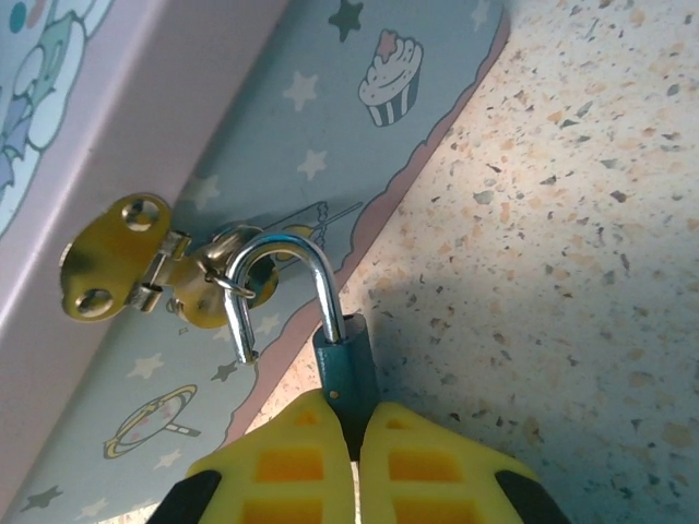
- How far would I have to move to get from the silvery shackle located at (282, 249) to the pale blue tin located at (164, 131) in a straight line?
- 0.030 metres
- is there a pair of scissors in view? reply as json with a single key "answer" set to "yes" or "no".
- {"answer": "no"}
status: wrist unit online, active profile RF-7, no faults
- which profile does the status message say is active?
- RF-7
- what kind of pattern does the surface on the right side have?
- tan and grey speckles
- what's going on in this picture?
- a yellow gripper is holding an open padlock next to a gold latch on a pastel cartoon-print box, which sits on a speckled surface.
